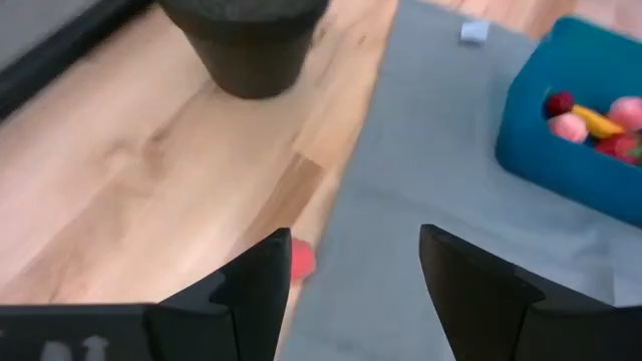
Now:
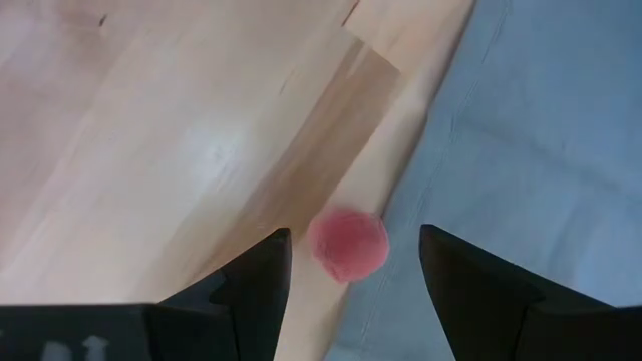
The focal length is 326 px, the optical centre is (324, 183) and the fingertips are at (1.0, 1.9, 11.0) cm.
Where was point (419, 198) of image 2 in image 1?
[339, 234]
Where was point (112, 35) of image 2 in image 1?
[168, 160]
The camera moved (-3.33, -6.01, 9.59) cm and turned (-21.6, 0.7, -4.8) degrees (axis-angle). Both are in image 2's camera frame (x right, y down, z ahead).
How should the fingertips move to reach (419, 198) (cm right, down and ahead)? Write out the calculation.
In image 1: (339, 234)
Lens distortion: small
With the camera's turn undone = (339, 234) rotated by (21.6, -0.7, 4.8) degrees = (336, 111)
Parallax in y = 111 - 198 = -87 px
Pixels from centre = 111 - 183 = -72 px
Depth = (focal length * move down - pixels from centre * move ahead) / parallax = (326 * (-6.01) - (-72) * 9.59) / (-87) = (-1959.26 - (-690.48)) / (-87) = -1268.78 / (-87) = 14.6 cm
Right of the camera = (x - centre x) * depth / focal length = (419 - 324) * 14.6 / 326 = 4.3 cm
Down from the camera = (y - centre y) * depth / focal length = (198 - 183) * 14.6 / 326 = 0.7 cm
From the fingertips = (right, down, depth) - fingertips = (4.3, 0.7, 14.6) - (1.0, 1.9, 11.0) = (3.3, -1.2, 3.6) cm
Between the fingers? no
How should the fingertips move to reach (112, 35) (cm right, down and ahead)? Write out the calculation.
In image 1: (168, 160)
Lens distortion: small
With the camera's turn undone = (168, 160) rotated by (21.6, -0.7, 4.8) degrees = (153, 10)
Parallax in x = 153 - 112 = 41 px
Pixels from centre = 153 - 324 = -171 px
Depth = (focal length * move right - pixels from centre * move ahead) / parallax = (326 * (-3.33) - (-171) * 9.59) / 41 = (-1085.58 - (-1639.89)) / 41 = 554.31 / 41 = 13.5 cm
Right of the camera = (x - centre x) * depth / focal length = (112 - 324) * 13.5 / 326 = -8.8 cm
Down from the camera = (y - centre y) * depth / focal length = (35 - 183) * 13.5 / 326 = -6.1 cm
From the fingertips = (right, down, depth) - fingertips = (-8.8, -6.1, 13.5) - (1.0, 1.9, 11.0) = (-9.8, -8.0, 2.5) cm
Between the fingers? no
